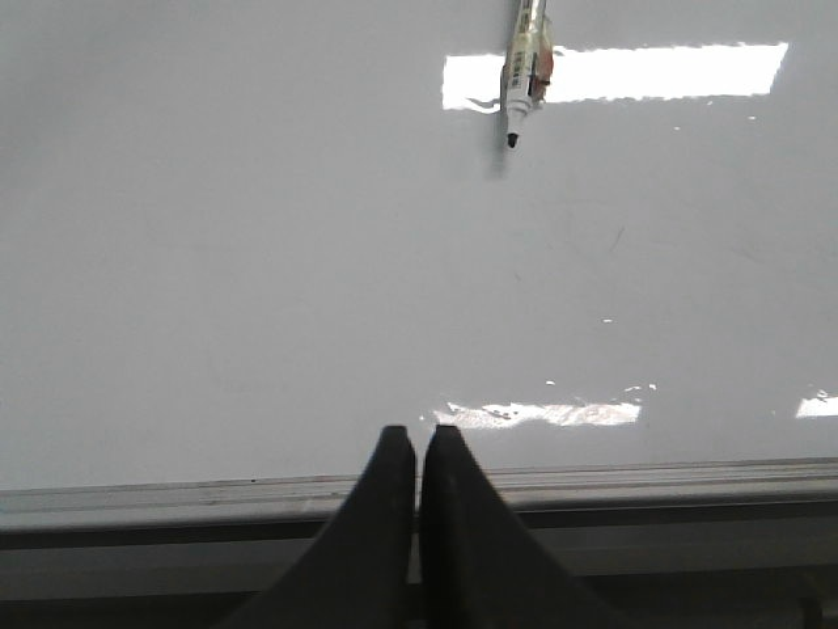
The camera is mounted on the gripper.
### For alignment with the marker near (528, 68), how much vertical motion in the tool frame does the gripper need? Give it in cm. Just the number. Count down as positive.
-5.9

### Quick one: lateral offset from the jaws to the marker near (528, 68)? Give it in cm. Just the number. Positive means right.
+6.6

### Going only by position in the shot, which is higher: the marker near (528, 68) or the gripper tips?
the marker near (528, 68)

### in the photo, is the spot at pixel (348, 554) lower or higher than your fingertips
lower

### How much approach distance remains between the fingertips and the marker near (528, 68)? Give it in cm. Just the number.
29.3

